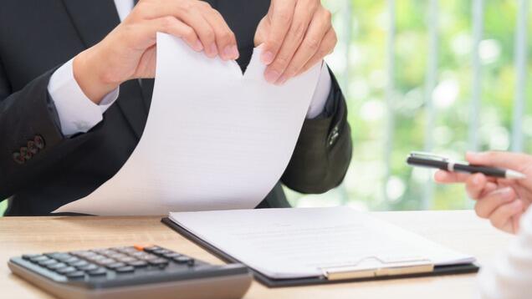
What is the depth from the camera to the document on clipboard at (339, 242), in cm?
143.9
